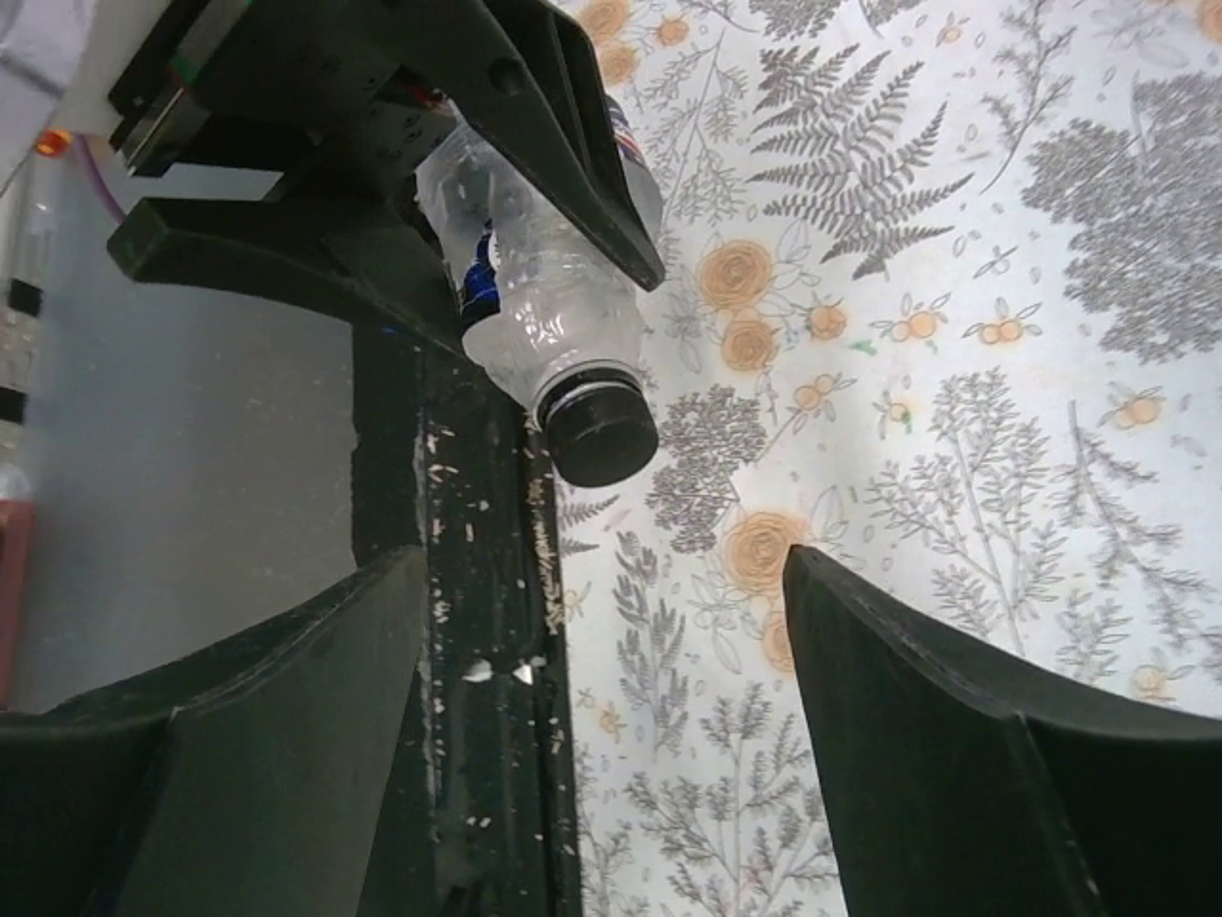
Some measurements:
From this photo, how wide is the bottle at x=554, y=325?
Approximately 4.9 cm.
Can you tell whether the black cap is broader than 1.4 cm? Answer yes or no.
Yes.
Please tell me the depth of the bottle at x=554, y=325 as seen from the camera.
Approximately 20.8 cm.
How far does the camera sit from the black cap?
Approximately 19.4 cm.
